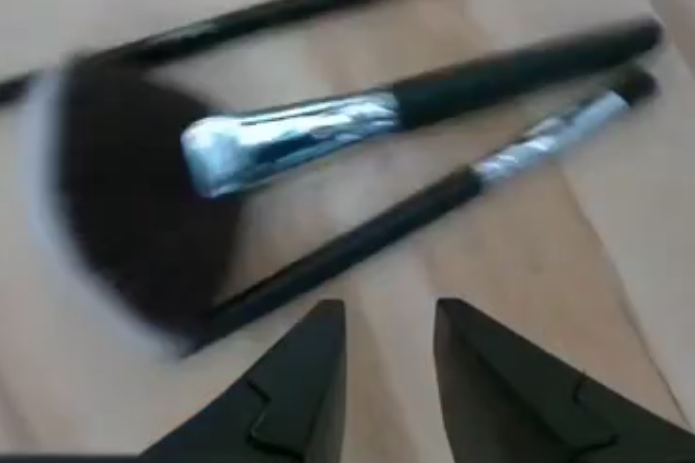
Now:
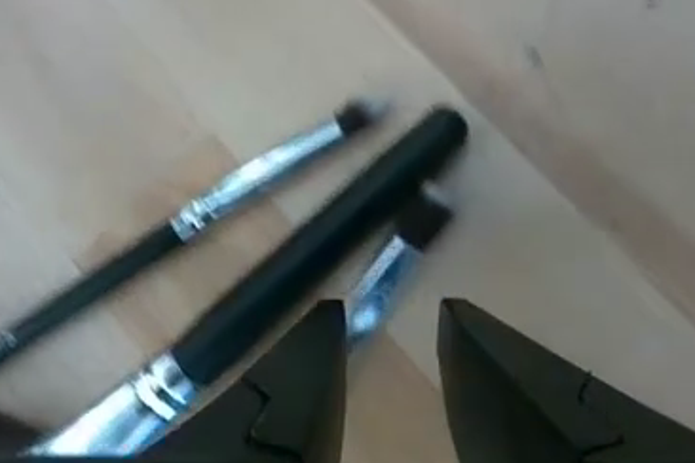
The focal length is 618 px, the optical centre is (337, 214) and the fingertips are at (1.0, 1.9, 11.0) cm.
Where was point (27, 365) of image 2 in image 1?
[211, 61]
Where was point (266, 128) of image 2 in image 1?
out of view
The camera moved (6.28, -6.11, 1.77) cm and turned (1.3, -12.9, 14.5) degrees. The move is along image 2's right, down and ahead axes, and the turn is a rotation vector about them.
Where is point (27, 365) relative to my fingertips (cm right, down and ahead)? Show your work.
Match in image 1: (211, 61)
Lens distortion: small
Without the rotation = (211, 61) rotated by (-1.3, 12.9, -14.5) degrees = (319, 97)
Parallax in x = 319 - 27 = 292 px
Pixels from centre = 319 - 337 = -18 px
Depth = (focal length * move right - pixels from centre * move ahead) / parallax = (618 * 6.28 - (-18) * 1.77) / 292 = (3881.04 - (-31.86)) / 292 = 3912.9 / 292 = 13.4 cm
Right of the camera = (x - centre x) * depth / focal length = (27 - 337) * 13.4 / 618 = -6.7 cm
Down from the camera = (y - centre y) * depth / focal length = (365 - 214) * 13.4 / 618 = 3.3 cm
From the fingertips = (right, down, depth) - fingertips = (-6.7, 3.3, 13.4) - (1.0, 1.9, 11.0) = (-7.7, 1.4, 2.4) cm
Between the fingers? no
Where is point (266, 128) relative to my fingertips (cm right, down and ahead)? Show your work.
Match in image 1: out of view, so can't triangulate
Depth ~ 13.0 cm
Right of the camera = (x - centre x) * depth / focal length = (266 - 337) * 13.0 / 618 = -1.5 cm
Down from the camera = (y - centre y) * depth / focal length = (128 - 214) * 13.0 / 618 = -1.8 cm
From the fingertips = (right, down, depth) - fingertips = (-1.5, -1.8, 13.0) - (1.0, 1.9, 11.0) = (-2.5, -3.7, 2.0) cm
Between the fingers? no
